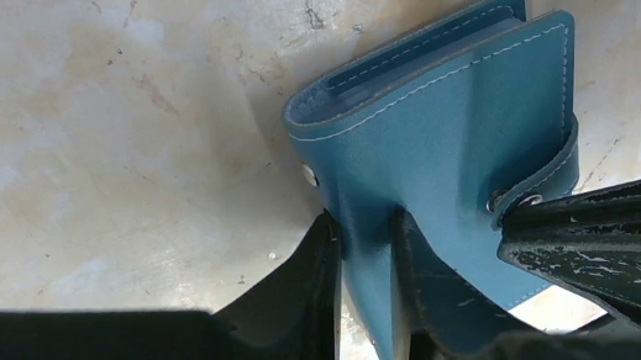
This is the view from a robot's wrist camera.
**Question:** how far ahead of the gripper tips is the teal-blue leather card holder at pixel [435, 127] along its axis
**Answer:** Looks like 0.010 m.

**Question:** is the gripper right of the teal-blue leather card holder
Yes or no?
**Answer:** No.

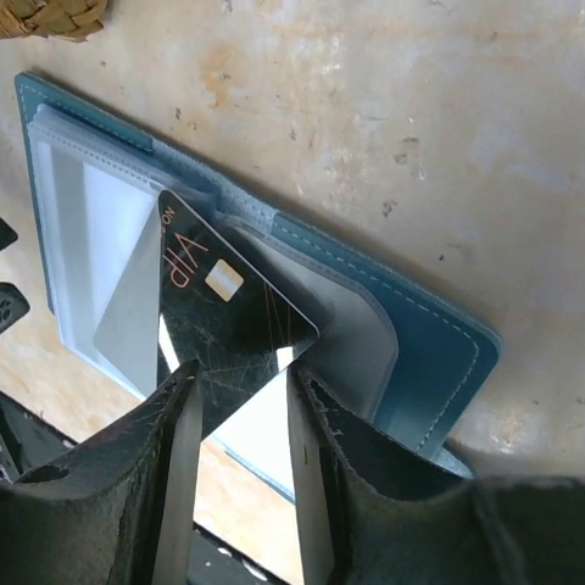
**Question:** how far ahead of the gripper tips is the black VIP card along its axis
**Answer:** Looks like 0.007 m.

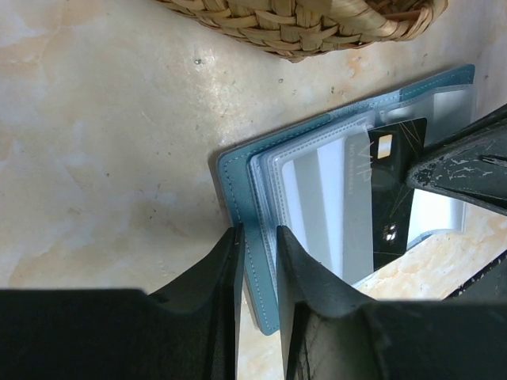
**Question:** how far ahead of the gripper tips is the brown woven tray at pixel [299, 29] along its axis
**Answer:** Looks like 0.008 m.

